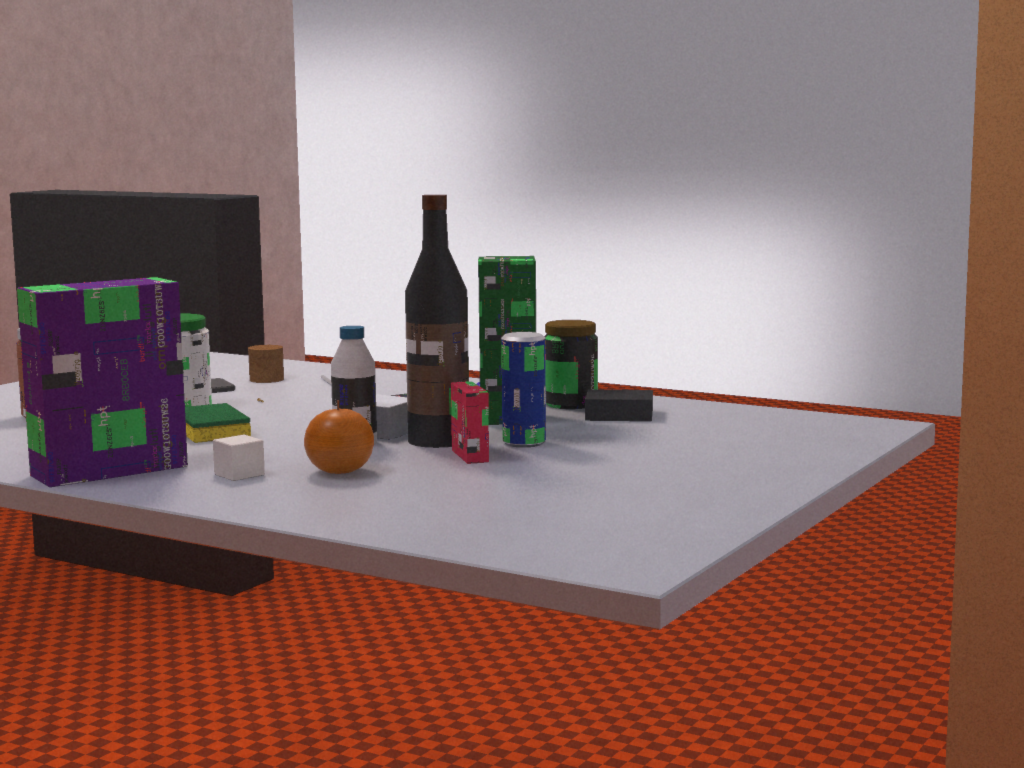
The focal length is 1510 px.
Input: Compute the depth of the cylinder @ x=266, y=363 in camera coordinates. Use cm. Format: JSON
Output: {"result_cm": 227}
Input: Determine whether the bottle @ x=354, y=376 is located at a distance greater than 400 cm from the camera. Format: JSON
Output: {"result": false}
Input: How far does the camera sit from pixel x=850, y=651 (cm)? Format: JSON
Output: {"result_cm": 351}
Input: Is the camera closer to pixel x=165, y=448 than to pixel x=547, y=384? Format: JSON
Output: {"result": true}
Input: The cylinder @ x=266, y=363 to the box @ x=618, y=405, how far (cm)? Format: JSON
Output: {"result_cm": 59}
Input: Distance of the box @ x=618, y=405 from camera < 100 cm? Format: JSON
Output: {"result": false}
